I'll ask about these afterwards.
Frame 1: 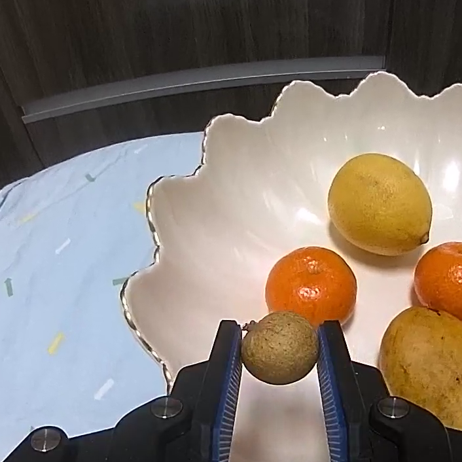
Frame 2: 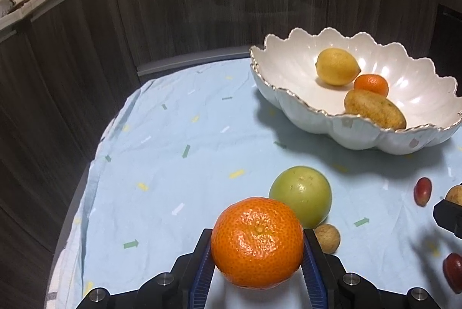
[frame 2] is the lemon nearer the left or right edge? Right
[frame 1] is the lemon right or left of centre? Right
